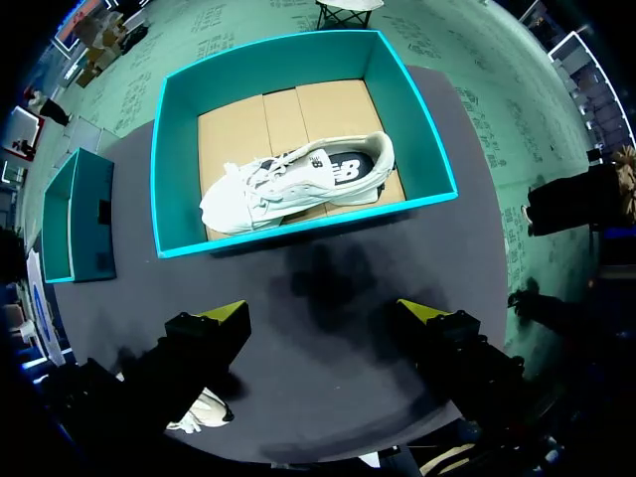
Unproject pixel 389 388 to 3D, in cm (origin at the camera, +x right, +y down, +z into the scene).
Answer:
(13.6, 32.7, 32.5)

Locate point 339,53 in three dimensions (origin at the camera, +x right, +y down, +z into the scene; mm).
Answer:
(29, -308, 275)

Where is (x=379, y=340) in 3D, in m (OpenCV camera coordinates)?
(0.102, 0.202, 0.333)

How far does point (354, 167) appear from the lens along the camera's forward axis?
296 millimetres

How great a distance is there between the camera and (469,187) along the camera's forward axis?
14.25 inches

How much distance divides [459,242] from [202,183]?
0.500 metres

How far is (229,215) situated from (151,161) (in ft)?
0.454

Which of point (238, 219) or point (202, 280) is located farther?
point (202, 280)

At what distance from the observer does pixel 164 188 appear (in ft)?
0.717

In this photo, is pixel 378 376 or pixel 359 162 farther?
pixel 378 376

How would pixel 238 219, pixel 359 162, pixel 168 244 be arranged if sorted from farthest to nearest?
pixel 359 162
pixel 238 219
pixel 168 244

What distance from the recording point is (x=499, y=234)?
1.177 ft

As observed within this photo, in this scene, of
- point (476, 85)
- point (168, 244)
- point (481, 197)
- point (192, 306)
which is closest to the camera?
point (168, 244)

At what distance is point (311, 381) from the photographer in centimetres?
32.2

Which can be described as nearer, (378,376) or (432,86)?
(378,376)

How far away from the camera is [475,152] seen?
1.213ft

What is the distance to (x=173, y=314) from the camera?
1.054ft

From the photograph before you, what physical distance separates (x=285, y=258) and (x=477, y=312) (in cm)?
42.2

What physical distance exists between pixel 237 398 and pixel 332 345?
10.06 inches

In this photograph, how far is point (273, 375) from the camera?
321mm

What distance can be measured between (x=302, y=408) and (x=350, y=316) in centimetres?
24.1

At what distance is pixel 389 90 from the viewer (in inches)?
11.02

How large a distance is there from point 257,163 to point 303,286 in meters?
0.204
